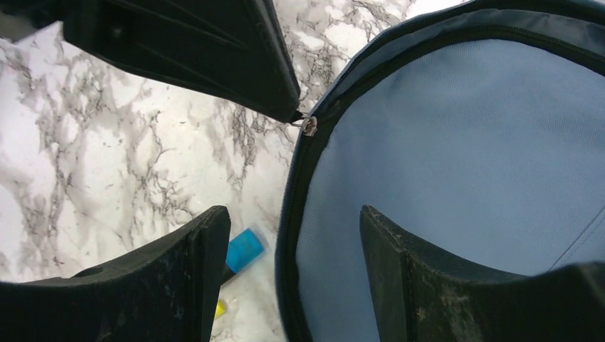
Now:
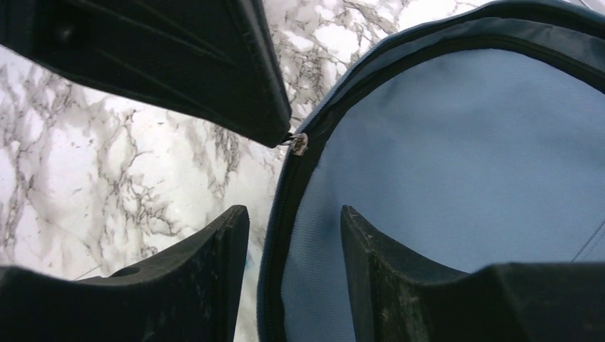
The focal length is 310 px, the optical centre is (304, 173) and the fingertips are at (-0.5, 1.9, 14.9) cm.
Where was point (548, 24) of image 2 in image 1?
[545, 13]
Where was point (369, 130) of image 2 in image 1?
[376, 119]
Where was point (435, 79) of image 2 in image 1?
[438, 70]
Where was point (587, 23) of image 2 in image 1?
[585, 9]
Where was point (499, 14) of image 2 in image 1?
[496, 5]
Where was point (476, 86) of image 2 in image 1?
[478, 75]
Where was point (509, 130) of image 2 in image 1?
[510, 115]
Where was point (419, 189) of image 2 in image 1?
[424, 174]
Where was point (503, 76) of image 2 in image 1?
[503, 64]
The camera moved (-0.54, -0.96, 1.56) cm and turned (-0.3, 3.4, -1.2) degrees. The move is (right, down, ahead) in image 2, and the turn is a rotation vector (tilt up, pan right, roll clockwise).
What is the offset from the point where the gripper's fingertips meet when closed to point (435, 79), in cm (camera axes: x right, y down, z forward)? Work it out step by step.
Match in image 1: (438, 70)
Lens distortion: small
Corrected for the turn = (438, 70) rotated by (0.3, -3.4, 1.2) degrees = (419, 73)
Parallax in x = 419 - 435 = -16 px
Pixels from centre = 419 - 304 = 115 px
Depth = (focal length * move right - pixels from centre * move ahead) / parallax = (310 * (-0.54) - 115 * 1.56) / (-16) = (-167.4 - 179.4) / (-16) = -346.8 / (-16) = 21.7 cm
Right of the camera = (x - centre x) * depth / focal length = (435 - 304) * 21.7 / 310 = 9.2 cm
Down from the camera = (y - centre y) * depth / focal length = (79 - 173) * 21.7 / 310 = -6.6 cm
Offset = (right, down, depth) - fingertips = (9.2, -6.6, 21.7) - (-0.5, 1.9, 14.9) = (9.7, -8.5, 6.8) cm
Would the fingertips close on that exact spot? no
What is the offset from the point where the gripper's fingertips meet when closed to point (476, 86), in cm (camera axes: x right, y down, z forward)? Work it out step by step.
Match in image 1: (478, 75)
Lens distortion: small
Corrected for the turn = (478, 75) rotated by (0.3, -3.4, 1.2) degrees = (457, 80)
Parallax in x = 457 - 476 = -19 px
Pixels from centre = 457 - 304 = 153 px
Depth = (focal length * move right - pixels from centre * move ahead) / parallax = (310 * (-0.54) - 153 * 1.56) / (-19) = (-167.4 - 238.68) / (-19) = -406.08 / (-19) = 21.4 cm
Right of the camera = (x - centre x) * depth / focal length = (476 - 304) * 21.4 / 310 = 11.9 cm
Down from the camera = (y - centre y) * depth / focal length = (86 - 173) * 21.4 / 310 = -6.0 cm
Offset = (right, down, depth) - fingertips = (11.9, -6.0, 21.4) - (-0.5, 1.9, 14.9) = (12.4, -7.9, 6.5) cm
Would the fingertips close on that exact spot? no
